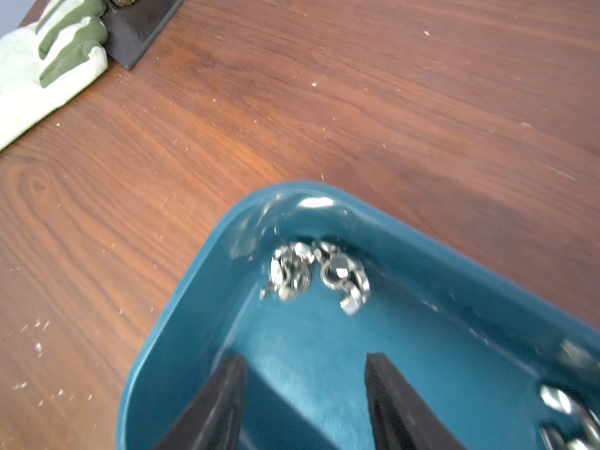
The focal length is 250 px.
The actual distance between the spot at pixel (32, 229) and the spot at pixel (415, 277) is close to 35 cm.
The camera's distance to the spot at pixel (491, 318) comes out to 13 cm.
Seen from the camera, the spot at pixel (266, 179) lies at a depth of 21 cm.
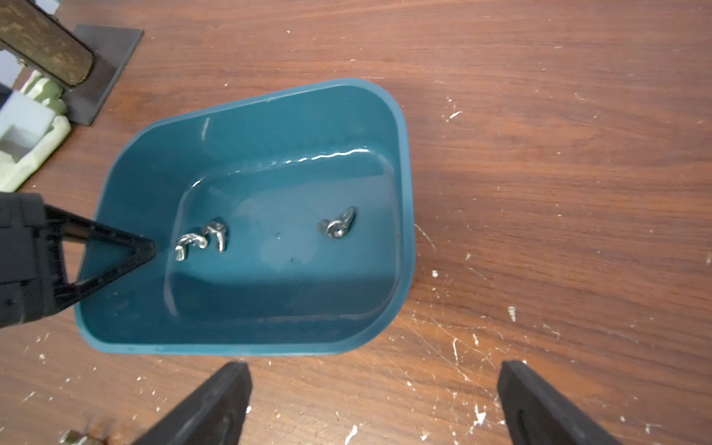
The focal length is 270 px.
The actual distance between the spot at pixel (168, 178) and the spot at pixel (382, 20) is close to 28 cm.
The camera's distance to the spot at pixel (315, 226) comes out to 24 cm.
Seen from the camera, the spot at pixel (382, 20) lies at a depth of 31 cm.
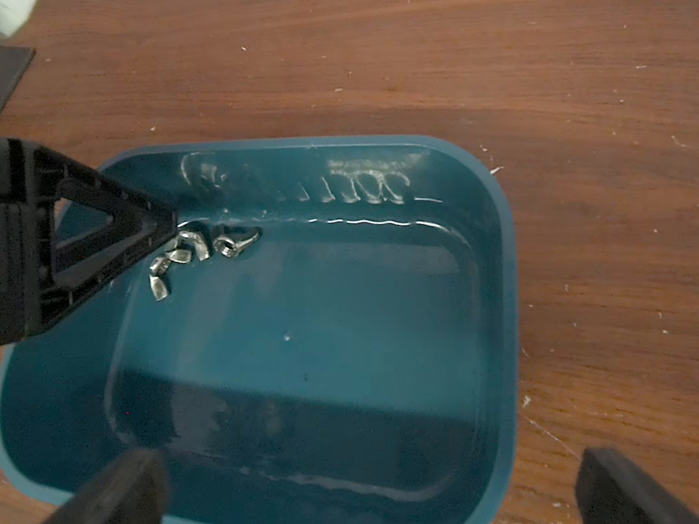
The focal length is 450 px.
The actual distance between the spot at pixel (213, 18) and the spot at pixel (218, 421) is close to 32 cm.
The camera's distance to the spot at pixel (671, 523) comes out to 7 cm.
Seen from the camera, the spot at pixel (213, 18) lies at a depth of 39 cm.
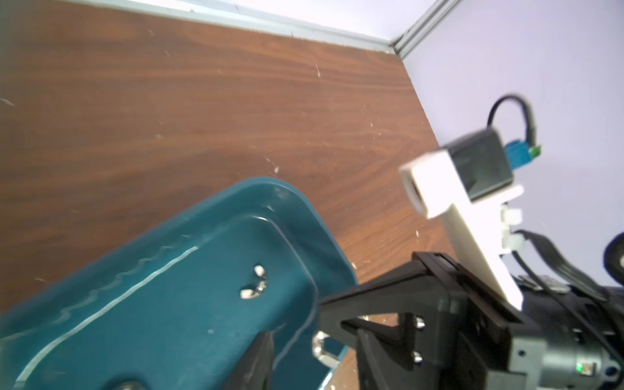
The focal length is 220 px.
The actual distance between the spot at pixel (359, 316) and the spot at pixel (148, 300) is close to 17 cm.
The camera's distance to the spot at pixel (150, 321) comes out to 18 cm.
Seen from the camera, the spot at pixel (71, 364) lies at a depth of 15 cm.
